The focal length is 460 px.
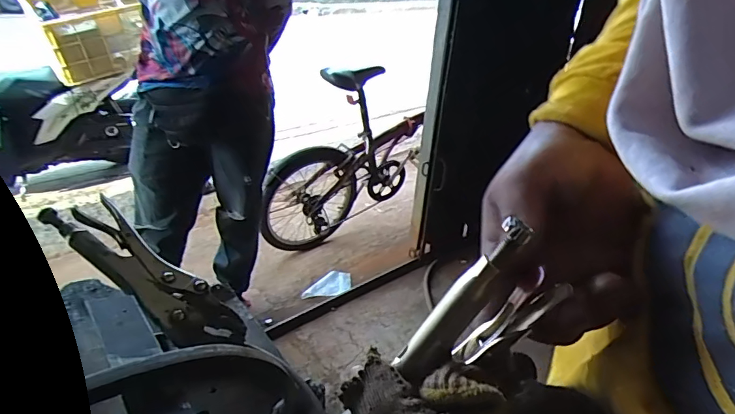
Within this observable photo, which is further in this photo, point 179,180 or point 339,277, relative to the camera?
point 339,277

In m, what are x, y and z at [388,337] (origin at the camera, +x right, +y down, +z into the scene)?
(0.070, 0.432, 1.527)

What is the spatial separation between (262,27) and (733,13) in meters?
1.120

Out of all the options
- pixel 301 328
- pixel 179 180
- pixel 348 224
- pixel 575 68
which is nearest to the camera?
pixel 575 68

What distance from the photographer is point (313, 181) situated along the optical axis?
1.871 m

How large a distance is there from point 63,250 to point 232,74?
153.4 cm

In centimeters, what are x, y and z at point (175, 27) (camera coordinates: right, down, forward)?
(-43.0, -40.1, 103.4)

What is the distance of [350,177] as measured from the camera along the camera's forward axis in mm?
1928

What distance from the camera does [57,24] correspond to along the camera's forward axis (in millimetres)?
2303

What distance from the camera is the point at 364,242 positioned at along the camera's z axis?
207.5 cm

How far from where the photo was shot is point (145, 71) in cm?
113.2

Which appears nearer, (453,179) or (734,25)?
(734,25)

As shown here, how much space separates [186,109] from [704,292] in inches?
42.11

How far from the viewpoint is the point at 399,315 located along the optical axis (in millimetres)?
1634

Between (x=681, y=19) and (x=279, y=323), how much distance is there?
1511mm

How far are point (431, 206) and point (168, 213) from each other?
947mm

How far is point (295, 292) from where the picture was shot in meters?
1.712

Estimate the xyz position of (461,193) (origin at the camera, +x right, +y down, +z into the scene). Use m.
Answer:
(0.379, -0.054, 1.871)

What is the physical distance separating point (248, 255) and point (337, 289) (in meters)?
0.398

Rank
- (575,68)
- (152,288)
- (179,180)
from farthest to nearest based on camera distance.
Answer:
(179,180), (152,288), (575,68)

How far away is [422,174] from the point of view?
1.793 metres

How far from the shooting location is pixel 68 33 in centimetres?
234.8
